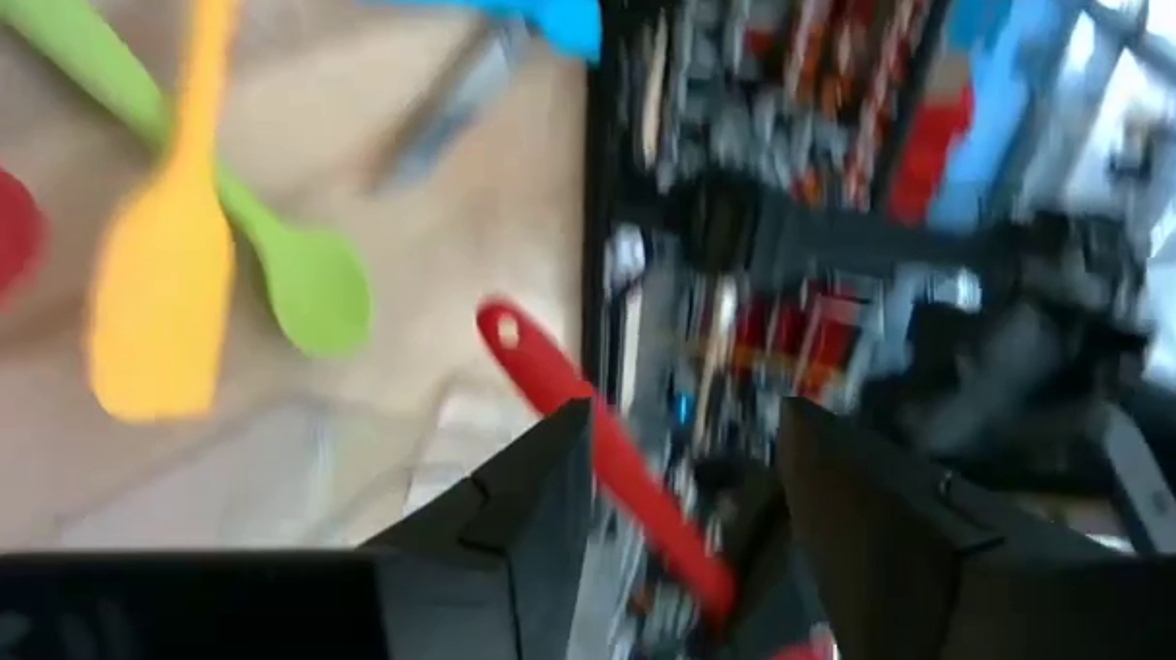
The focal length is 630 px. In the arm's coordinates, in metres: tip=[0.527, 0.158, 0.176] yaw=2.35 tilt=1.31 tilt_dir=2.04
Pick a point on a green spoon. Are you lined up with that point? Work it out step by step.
Green spoon: pixel (312, 264)
Spot straight below the gripper: (35, 283)
Offset right in the picture: about 0.077 m
Offset up in the picture: about -0.041 m, ignoring height (the point only appears above the landing spot because of the viewpoint)
Picture right, in the arm's axes = (cos(yaw), sin(yaw)) = (cos(2.35), sin(2.35)) = (-0.703, 0.711)
Picture up, in the arm's axes = (-sin(yaw), cos(yaw)) = (-0.711, -0.703)
Move = offset right * picture right + offset up * picture up = 0.077 * (-0.703, 0.711) + (-0.041) * (-0.711, -0.703) = (-0.025, 0.084) m
New position = tip + move = (0.527, 0.158) + (-0.025, 0.084) = (0.502, 0.242) m
Distance to move = sqrt((-0.025)^2 + 0.084^2) = 0.088 m
Lined up (within 0.02 m)? 0.088 >= 0.02, so no
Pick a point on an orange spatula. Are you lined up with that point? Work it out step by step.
Orange spatula: pixel (165, 256)
Spot straight below the gripper: (35, 283)
Offset right in the picture: about 0.023 m
Offset up in the picture: about -0.005 m, ignoring height (the point only appears above the landing spot because of the viewpoint)
Picture right, in the arm's axes = (cos(yaw), sin(yaw)) = (cos(2.35), sin(2.35)) = (-0.703, 0.711)
Picture up, in the arm's axes = (-sin(yaw), cos(yaw)) = (-0.711, -0.703)
Move = offset right * picture right + offset up * picture up = 0.023 * (-0.703, 0.711) + (-0.005) * (-0.711, -0.703) = (-0.013, 0.020) m
New position = tip + move = (0.527, 0.158) + (-0.013, 0.020) = (0.514, 0.178) m
Distance to move = sqrt((-0.013)^2 + 0.020^2) = 0.024 m
Lined up (within 0.02 m)? 0.024 >= 0.02, so no
